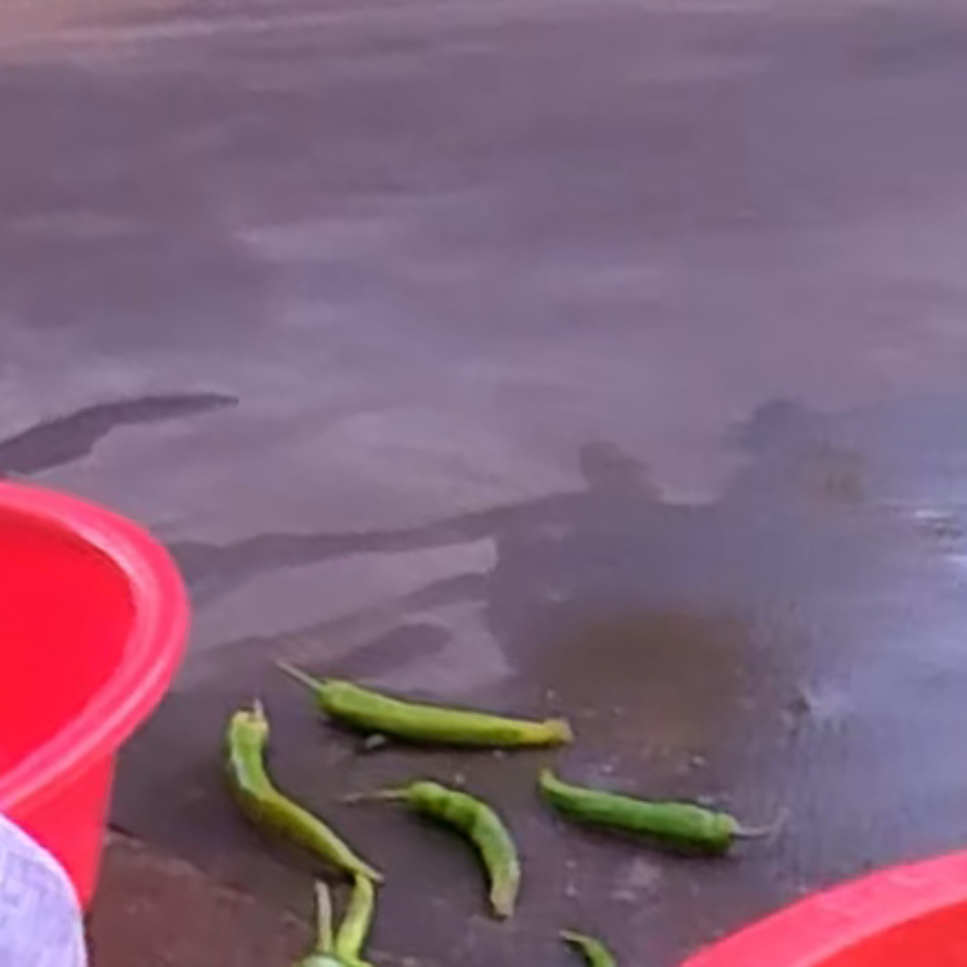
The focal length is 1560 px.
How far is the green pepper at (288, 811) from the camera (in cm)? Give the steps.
Edges: (251, 704), (378, 882)
True span: about 14.9 cm
Span in the image = sqrt((378 - 251)^2 + (882 - 704)^2) = 219 px
Distance from the camera = focal length * true span / span in the image = 1560 * 14.9 / 219 = 106.1 cm
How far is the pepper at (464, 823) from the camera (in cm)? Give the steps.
Edges: (355, 793), (513, 914)
True span: about 13.5 cm
Span in the image = sqrt((513 - 355)^2 + (914 - 793)^2) = 199 px
Distance from the camera = focal length * true span / span in the image = 1560 * 13.5 / 199 = 105.8 cm
